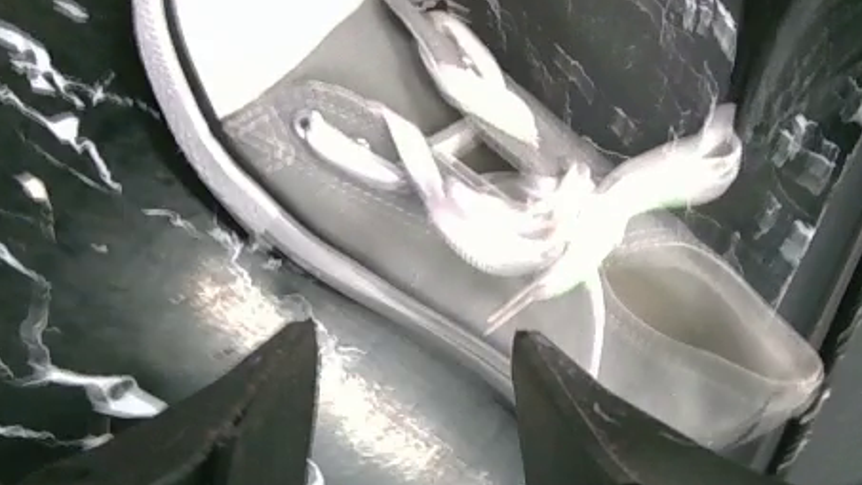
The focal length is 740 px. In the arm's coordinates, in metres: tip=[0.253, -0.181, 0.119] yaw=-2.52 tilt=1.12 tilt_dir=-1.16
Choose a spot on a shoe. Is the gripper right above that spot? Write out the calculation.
Shoe: at (343, 115)
Spot straight below the gripper: (293, 370)
Gap right in the image ≈ -0.001 m
Gap up in the image ≈ 0.071 m
Image right, in the arm's axes = (cos(yaw), sin(yaw)) = (cos(-2.52), sin(-2.52)) = (-0.813, -0.582)
Image up, in the arm's axes = (-sin(yaw), cos(yaw)) = (0.582, -0.813)
Move = gap right × image right + gap up × image up = -0.001 × (-0.813, -0.582) + 0.071 × (0.582, -0.813) = (0.042, -0.057) m
Target = tip + move = (0.253, -0.181) + (0.042, -0.057) = (0.295, -0.238) m
Length of the move = √(0.042² + (-0.057)²) = 0.071 m
Lined up (within 0.02 m)? 0.071 ≥ 0.02, so no
